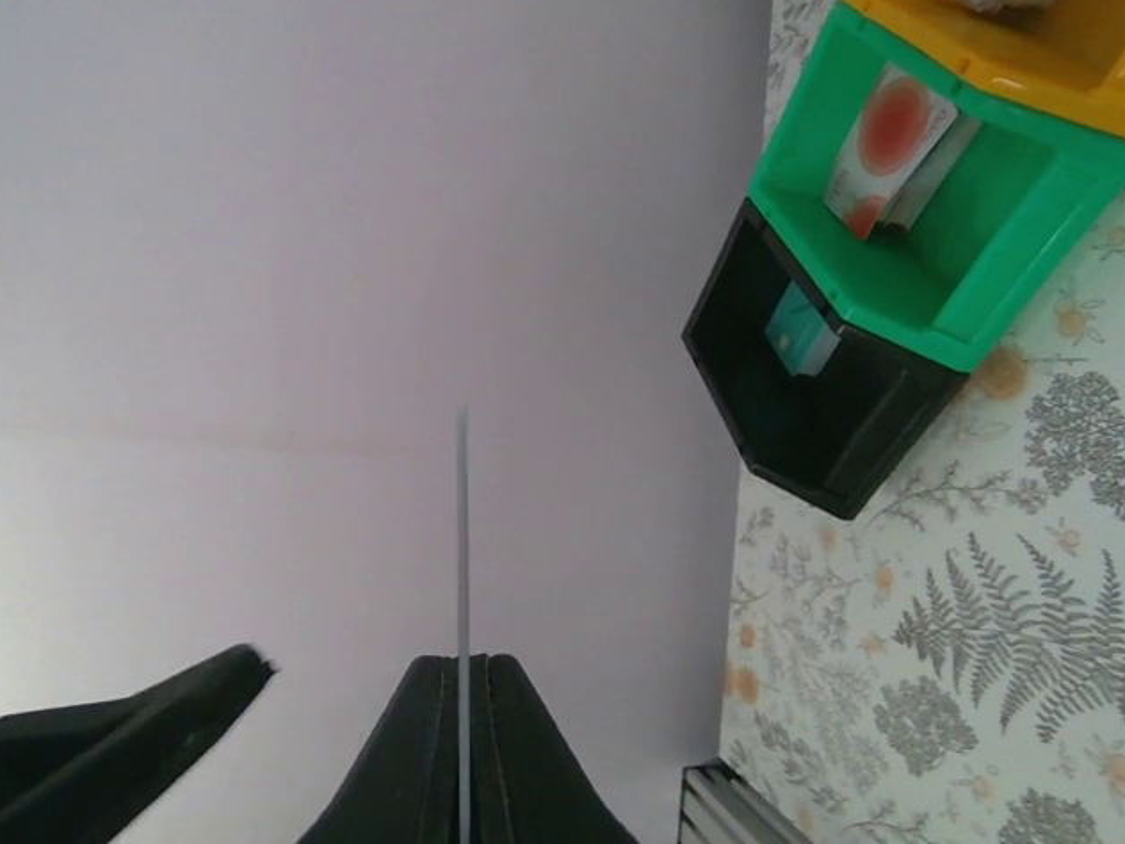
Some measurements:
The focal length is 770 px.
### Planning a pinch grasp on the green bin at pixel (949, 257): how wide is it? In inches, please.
A grasp on the green bin at pixel (949, 257) requires a jaw opening of about 4.7 inches.

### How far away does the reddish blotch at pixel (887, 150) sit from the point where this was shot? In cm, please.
The camera sees the reddish blotch at pixel (887, 150) at a depth of 43.6 centimetres.

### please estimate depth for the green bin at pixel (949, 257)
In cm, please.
The green bin at pixel (949, 257) sits 43.3 centimetres from the camera.

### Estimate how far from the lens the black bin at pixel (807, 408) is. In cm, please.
The black bin at pixel (807, 408) is at a depth of 52.6 centimetres.

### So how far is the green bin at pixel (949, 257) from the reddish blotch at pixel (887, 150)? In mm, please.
The green bin at pixel (949, 257) and the reddish blotch at pixel (887, 150) are 71 millimetres apart.

